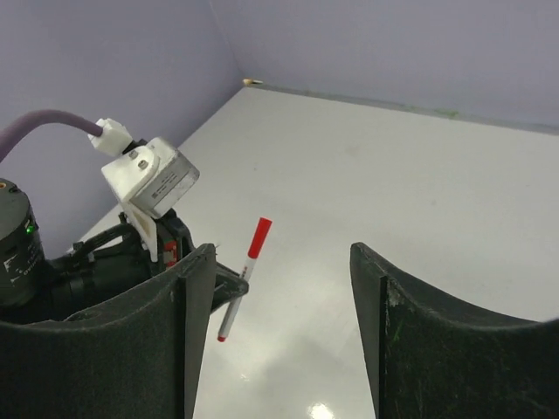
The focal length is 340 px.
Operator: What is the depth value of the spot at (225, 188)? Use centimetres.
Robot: about 60.9 cm
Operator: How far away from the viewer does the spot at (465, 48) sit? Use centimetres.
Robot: about 49.9 cm
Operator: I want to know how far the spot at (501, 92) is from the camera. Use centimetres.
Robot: about 51.6 cm
